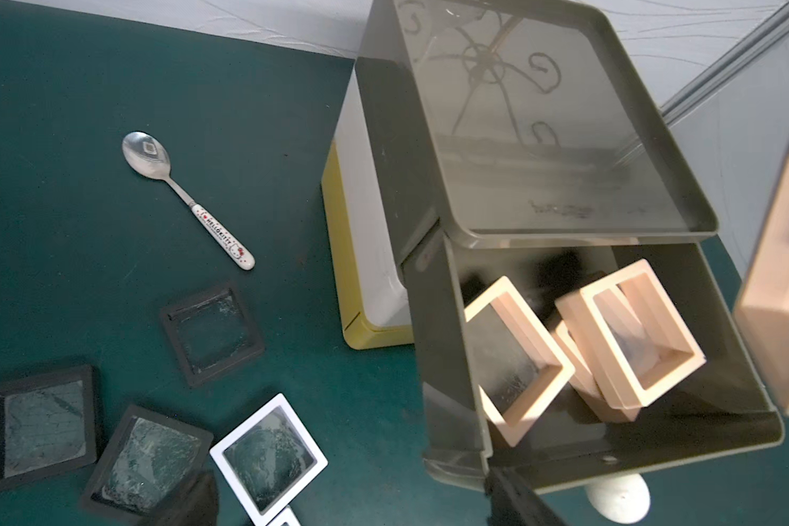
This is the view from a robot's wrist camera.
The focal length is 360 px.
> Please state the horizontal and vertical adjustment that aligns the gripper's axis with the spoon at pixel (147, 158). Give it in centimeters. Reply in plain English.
In the end effector's frame, pointing the fingers straight at the spoon at pixel (147, 158) calls for a shift of 20.2 cm to the left and 3.9 cm up.
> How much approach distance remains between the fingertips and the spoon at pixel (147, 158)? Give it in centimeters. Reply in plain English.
Moving straight along its axis, the tool tip reaches the level of the spoon at pixel (147, 158) after 30.6 cm.
